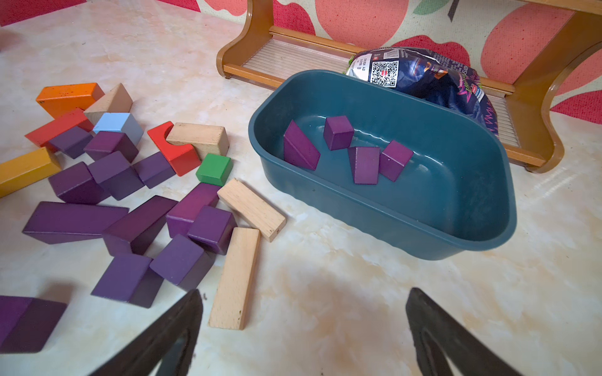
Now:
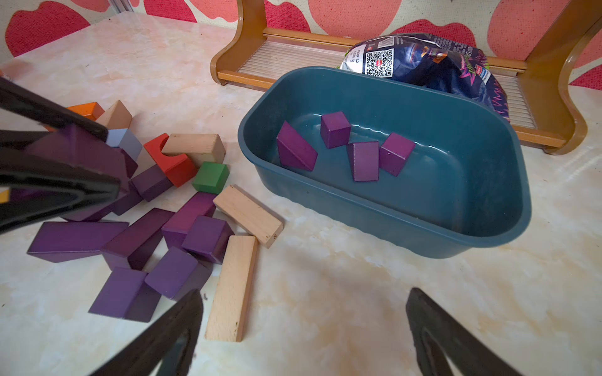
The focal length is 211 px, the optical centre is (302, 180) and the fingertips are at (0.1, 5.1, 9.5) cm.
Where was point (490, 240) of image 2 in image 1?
[480, 244]
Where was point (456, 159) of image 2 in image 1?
[449, 170]
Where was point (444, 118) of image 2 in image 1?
[441, 131]
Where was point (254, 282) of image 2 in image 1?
[257, 274]
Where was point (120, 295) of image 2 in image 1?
[125, 279]
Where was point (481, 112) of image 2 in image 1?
[475, 128]
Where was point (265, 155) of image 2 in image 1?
[272, 151]
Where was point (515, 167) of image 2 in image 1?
[503, 181]
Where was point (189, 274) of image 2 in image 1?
[195, 262]
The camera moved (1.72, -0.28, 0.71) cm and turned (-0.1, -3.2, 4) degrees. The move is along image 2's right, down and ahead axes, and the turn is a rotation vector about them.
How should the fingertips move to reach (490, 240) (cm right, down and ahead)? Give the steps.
Match in image 1: (480, 244)
Lens distortion: small
Corrected for the turn = (480, 244) rotated by (0.1, 3.2, -4) degrees = (505, 233)
Parallax in x = 505 - 490 = 15 px
Pixels from centre = 505 - 302 = 203 px
Depth = (focal length * move right - pixels from centre * move ahead) / parallax = (211 * 1.72 - 203 * 0.71) / 15 = (362.92 - 144.13) / 15 = 218.79 / 15 = 14.6 cm
Right of the camera ~ 13.0 cm
Down from the camera ~ 3.9 cm
Offset = (right, down, depth) - fingertips = (13.0, 3.9, 14.6) - (0.1, 5.1, 9.5) = (12.9, -1.2, 5.1) cm
Between the fingers? no
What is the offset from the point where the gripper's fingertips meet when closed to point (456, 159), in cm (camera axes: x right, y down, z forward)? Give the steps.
Match in image 1: (449, 170)
Lens distortion: small
Corrected for the turn = (449, 170) rotated by (0.1, 3.2, -4) degrees = (466, 158)
Parallax in x = 466 - 456 = 10 px
Pixels from centre = 466 - 302 = 164 px
Depth = (focal length * move right - pixels from centre * move ahead) / parallax = (211 * 1.72 - 164 * 0.71) / 10 = (362.92 - 116.44) / 10 = 246.48 / 10 = 24.6 cm
Right of the camera ~ 17.9 cm
Down from the camera ~ -2.3 cm
Offset = (right, down, depth) - fingertips = (17.9, -2.3, 24.6) - (0.1, 5.1, 9.5) = (17.8, -7.4, 15.1) cm
Between the fingers? no
